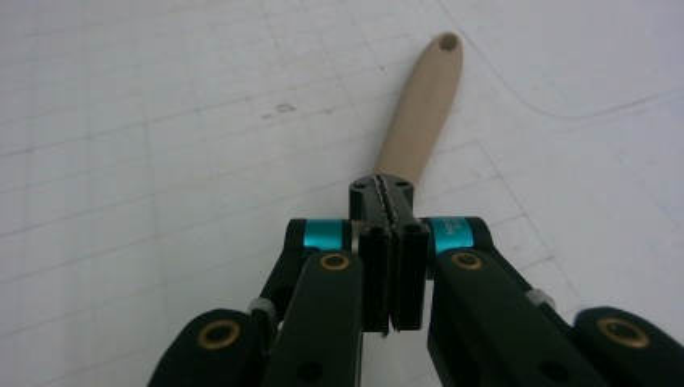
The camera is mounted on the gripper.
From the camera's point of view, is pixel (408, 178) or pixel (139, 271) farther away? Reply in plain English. That's pixel (408, 178).
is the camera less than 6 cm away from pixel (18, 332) Nope
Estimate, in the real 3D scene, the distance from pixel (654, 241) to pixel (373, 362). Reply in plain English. They're about 12.5 cm apart.
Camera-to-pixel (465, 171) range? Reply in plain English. Depth: 15.4 cm.
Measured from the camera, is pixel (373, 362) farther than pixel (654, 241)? Nope
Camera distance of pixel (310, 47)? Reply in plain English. Its depth is about 18.3 cm.
